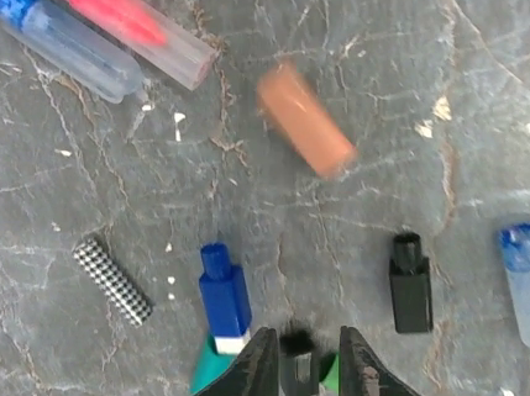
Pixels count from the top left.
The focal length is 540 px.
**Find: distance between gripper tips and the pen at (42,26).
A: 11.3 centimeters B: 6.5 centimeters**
A

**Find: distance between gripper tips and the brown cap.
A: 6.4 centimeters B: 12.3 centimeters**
A

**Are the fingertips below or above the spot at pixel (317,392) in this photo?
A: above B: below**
A

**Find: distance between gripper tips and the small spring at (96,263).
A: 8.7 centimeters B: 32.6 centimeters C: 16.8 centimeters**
A

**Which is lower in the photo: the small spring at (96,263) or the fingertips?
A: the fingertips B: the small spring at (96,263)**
A

